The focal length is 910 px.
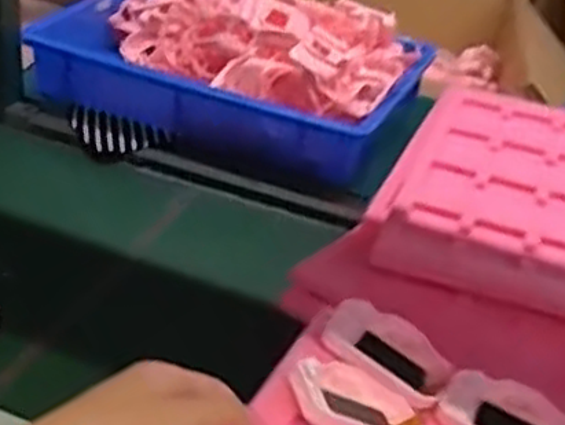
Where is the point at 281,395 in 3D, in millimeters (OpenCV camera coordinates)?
(-1, 104, 510)

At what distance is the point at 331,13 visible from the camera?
1.10 meters

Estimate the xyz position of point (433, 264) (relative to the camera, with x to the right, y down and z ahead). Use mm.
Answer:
(119, 42, 728)

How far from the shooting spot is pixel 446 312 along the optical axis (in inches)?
27.84

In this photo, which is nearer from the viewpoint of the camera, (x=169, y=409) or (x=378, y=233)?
(x=169, y=409)

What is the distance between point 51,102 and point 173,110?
15.3 cm

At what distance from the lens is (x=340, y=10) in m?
1.11

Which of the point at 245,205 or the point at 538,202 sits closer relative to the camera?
the point at 538,202

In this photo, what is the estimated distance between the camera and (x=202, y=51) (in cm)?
110.0

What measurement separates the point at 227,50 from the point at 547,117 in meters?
0.36

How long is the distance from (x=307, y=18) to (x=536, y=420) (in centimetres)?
59.7

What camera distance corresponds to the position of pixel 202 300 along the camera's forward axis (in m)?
0.83

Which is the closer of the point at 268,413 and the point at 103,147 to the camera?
the point at 268,413

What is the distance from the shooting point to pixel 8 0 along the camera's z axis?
1004mm

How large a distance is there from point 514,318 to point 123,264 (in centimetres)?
33.7

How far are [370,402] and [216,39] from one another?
2.087 ft

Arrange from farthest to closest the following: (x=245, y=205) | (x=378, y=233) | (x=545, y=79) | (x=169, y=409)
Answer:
(x=545, y=79), (x=245, y=205), (x=378, y=233), (x=169, y=409)

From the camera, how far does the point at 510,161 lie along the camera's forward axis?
88.0 centimetres

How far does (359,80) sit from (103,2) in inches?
15.13

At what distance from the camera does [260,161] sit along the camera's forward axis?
101.4cm

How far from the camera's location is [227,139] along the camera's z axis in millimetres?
1009

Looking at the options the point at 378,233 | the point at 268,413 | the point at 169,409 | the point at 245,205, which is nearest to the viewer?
the point at 169,409

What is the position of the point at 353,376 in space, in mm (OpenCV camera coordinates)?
(43, 100, 552)
